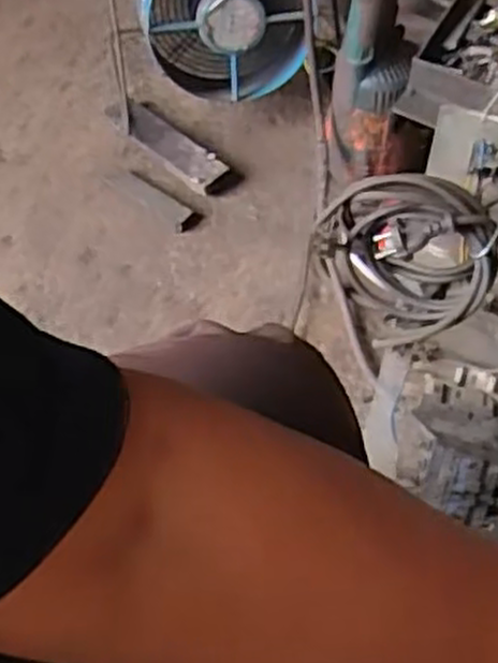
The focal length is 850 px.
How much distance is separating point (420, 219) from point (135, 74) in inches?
24.46

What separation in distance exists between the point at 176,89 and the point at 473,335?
1.626ft

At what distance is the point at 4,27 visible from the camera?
3.876 ft

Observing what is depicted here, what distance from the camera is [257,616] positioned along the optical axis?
0.959 feet

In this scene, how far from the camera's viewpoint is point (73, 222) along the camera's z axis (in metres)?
1.004

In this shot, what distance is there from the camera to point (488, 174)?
65.9 cm

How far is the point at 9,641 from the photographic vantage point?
27.6 centimetres

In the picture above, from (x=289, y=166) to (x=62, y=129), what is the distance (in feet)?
0.947

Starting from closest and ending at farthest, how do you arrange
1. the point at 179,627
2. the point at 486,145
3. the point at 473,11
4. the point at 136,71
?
the point at 179,627 < the point at 486,145 < the point at 473,11 < the point at 136,71

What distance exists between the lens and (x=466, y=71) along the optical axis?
2.507 feet

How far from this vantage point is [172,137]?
103.3 cm

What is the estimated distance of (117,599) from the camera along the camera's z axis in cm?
27.5

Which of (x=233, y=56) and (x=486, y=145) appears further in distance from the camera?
(x=233, y=56)

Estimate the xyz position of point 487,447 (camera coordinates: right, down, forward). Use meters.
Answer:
(0.192, 0.093, 0.689)

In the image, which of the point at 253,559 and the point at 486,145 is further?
the point at 486,145

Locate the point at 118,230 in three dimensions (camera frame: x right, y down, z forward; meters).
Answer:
(-0.150, -0.118, 0.992)

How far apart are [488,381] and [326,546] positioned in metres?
0.496

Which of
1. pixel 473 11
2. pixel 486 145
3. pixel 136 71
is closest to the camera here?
pixel 486 145

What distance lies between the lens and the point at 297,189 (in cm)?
102.0

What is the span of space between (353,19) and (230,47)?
210 millimetres

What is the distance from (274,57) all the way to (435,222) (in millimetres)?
490

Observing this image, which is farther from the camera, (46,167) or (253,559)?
(46,167)

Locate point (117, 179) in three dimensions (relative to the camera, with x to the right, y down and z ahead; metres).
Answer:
(-0.157, -0.182, 1.021)
